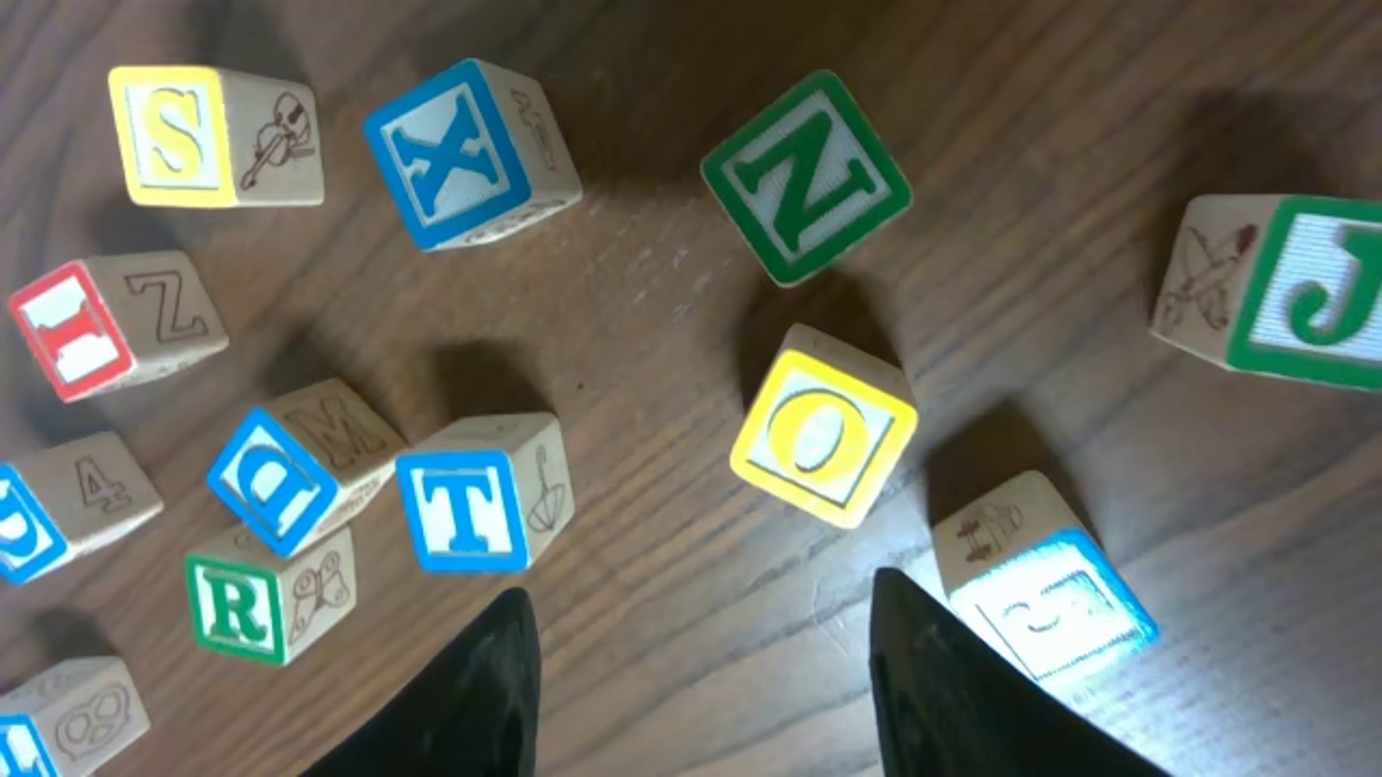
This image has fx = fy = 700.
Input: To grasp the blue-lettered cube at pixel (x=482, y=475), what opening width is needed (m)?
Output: Maybe 0.041m.
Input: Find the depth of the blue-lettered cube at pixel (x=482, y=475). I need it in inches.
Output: 6.3in.
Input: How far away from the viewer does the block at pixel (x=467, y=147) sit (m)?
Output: Maybe 0.142m.
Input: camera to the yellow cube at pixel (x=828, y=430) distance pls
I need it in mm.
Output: The depth is 140mm.
